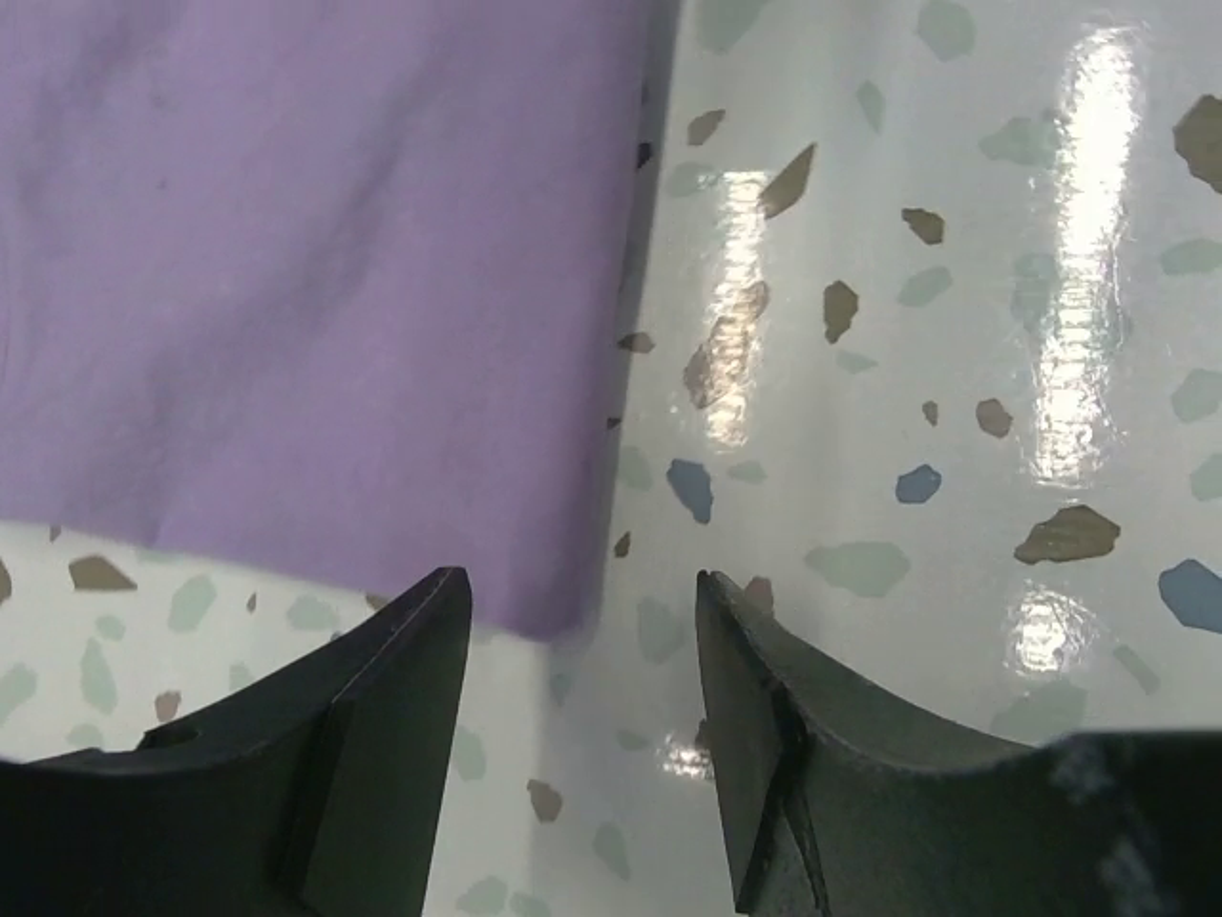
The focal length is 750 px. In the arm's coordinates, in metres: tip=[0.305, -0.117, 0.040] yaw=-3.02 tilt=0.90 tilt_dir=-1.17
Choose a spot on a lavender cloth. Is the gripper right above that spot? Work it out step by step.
Lavender cloth: pixel (312, 234)
Spot straight below the gripper: (629, 569)
Gap right in the image ~ -0.091 m
Gap up in the image ~ 0.088 m
Image right, in the arm's axes = (cos(yaw), sin(yaw)) = (cos(-3.02), sin(-3.02)) = (-0.993, -0.121)
Image up, in the arm's axes = (-sin(yaw), cos(yaw)) = (0.121, -0.993)
Move = gap right * image right + gap up * image up = -0.091 * (-0.993, -0.121) + 0.088 * (0.121, -0.993) = (0.101, -0.076) m
New position = tip + move = (0.305, -0.117) + (0.101, -0.076) = (0.406, -0.193) m
Distance to move = sqrt(0.101**2 + (-0.076)**2) = 0.126 m
Lined up (within 0.02 m)? 0.126 >= 0.02, so no
